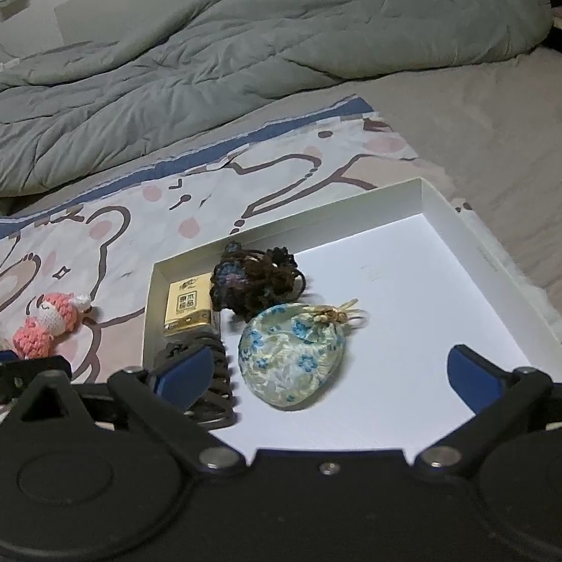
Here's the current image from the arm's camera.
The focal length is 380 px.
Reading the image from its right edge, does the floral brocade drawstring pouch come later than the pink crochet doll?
No.
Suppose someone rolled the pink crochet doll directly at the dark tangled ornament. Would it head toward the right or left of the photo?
Right.
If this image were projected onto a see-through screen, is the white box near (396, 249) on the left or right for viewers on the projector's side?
Right.
